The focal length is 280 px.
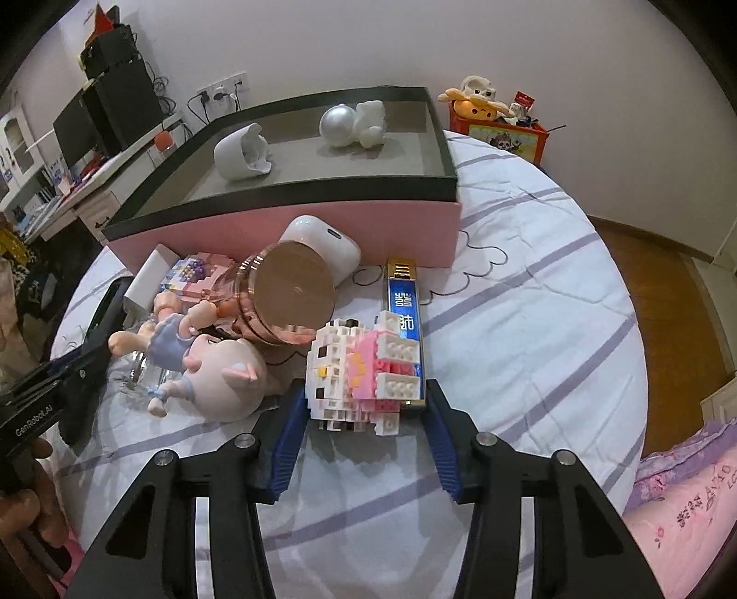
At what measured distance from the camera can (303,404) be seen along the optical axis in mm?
98

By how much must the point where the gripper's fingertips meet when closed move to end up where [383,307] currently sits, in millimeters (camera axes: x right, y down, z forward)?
(9, -41, 22)

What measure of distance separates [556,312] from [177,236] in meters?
0.245

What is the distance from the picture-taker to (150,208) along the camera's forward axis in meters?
0.213

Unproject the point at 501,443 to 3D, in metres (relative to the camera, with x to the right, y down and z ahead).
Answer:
(0.041, 0.037, 0.070)

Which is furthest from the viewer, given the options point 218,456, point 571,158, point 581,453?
point 571,158

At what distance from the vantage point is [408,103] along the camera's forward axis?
0.833 ft

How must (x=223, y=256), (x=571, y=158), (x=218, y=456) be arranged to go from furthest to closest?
(x=571, y=158), (x=223, y=256), (x=218, y=456)

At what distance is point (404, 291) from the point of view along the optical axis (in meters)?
0.141

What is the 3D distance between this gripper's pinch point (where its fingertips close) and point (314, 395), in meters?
0.040

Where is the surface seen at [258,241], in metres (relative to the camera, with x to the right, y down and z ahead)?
(-0.064, -0.045, 0.160)

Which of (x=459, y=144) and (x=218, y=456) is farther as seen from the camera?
(x=459, y=144)

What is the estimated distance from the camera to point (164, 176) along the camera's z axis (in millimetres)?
221

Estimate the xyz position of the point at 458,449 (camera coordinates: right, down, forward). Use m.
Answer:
(0.027, 0.038, 0.072)

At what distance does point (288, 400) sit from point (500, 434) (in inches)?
3.56

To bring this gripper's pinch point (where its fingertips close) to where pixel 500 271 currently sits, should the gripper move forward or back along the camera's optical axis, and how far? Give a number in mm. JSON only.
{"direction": "forward", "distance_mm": 27}

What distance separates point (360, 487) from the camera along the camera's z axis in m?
0.102

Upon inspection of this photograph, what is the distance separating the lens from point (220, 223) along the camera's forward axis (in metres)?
0.150

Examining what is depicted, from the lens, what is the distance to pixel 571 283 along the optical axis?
0.145 meters

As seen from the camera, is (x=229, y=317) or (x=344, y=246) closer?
(x=229, y=317)

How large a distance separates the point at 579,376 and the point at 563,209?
15.1 centimetres

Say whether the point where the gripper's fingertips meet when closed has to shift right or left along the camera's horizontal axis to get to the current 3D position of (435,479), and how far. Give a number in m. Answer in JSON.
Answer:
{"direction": "right", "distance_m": 0.029}

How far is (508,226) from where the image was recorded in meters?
0.177

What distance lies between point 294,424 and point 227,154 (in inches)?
9.97

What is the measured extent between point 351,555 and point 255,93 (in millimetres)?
1293

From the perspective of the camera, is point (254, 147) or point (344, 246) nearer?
point (344, 246)

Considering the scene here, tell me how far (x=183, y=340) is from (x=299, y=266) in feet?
0.198
